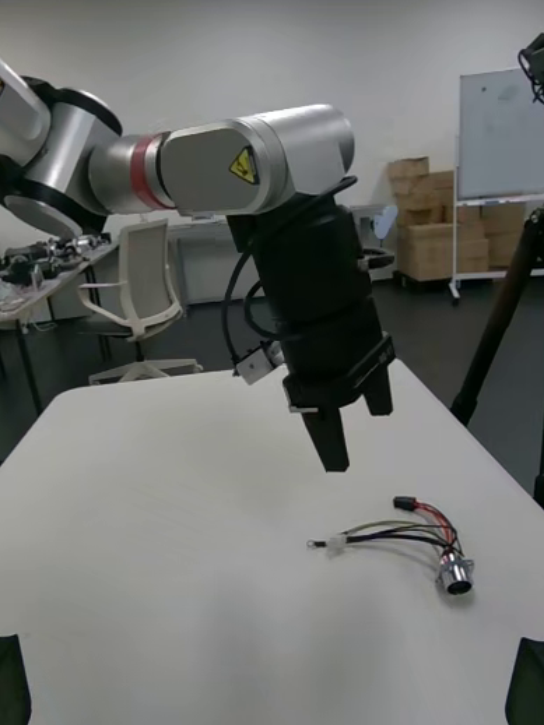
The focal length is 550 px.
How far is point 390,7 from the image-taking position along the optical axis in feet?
14.887

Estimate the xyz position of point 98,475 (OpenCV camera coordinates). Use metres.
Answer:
(-0.251, 0.165, 0.790)

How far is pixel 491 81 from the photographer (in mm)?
4006

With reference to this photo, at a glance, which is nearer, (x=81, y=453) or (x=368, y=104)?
(x=81, y=453)

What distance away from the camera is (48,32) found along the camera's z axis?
4586mm

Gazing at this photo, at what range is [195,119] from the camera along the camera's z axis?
4.713m

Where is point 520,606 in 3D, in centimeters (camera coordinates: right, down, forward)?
(22.0, 21.6, 47.2)

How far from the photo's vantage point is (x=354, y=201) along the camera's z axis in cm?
489.2

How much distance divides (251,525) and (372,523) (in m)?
0.140

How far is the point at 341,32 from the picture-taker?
4576mm

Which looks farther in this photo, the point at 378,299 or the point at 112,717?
the point at 378,299

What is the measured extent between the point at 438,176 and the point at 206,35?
7.290 feet

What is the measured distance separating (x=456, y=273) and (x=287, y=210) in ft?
14.857

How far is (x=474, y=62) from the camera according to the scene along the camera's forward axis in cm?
464.3

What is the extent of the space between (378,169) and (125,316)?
2.953 metres

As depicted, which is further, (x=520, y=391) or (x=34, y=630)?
(x=520, y=391)

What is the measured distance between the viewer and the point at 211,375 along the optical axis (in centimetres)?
118.5

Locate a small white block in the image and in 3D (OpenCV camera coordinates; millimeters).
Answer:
(256, 361), at (-15, -1, 521)
